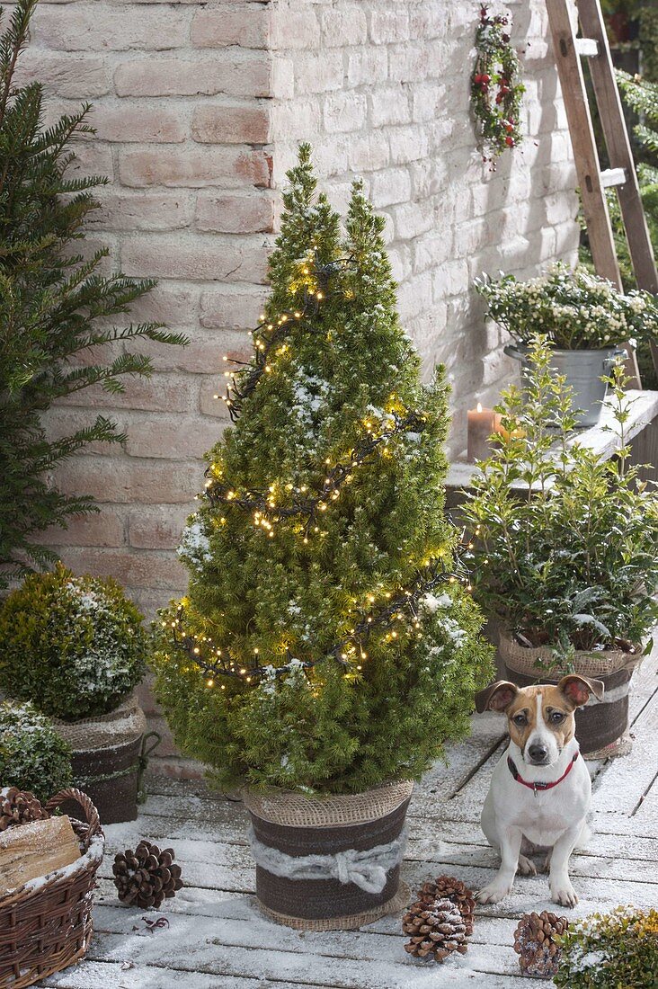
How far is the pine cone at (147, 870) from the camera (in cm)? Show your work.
Endpoints: (112, 873), (181, 873)
Actual size: about 15.9 cm
Size in the image = 181 - 112 = 69 px
Focal length: about 1210 px
Depth = focal length * actual size / size in the image = 1210 * 15.9 / 69 = 278.8 cm
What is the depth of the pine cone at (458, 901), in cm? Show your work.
Endpoints: (417, 894), (473, 921)
Actual size: about 13.8 cm
Size in the image = sqrt((473 - 417)^2 + (921 - 894)^2) = 62 px
Depth = focal length * actual size / size in the image = 1210 * 13.8 / 62 = 269.3 cm
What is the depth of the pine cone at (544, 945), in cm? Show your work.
Endpoints: (543, 911), (543, 978)
Actual size: about 13.9 cm
Size in the image = 978 - 911 = 67 px
Depth = focal length * actual size / size in the image = 1210 * 13.9 / 67 = 251.0 cm
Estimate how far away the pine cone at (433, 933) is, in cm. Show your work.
Endpoints: (402, 929), (472, 929)
Actual size: about 15.1 cm
Size in the image = 472 - 402 = 70 px
Depth = focal length * actual size / size in the image = 1210 * 15.1 / 70 = 261.0 cm
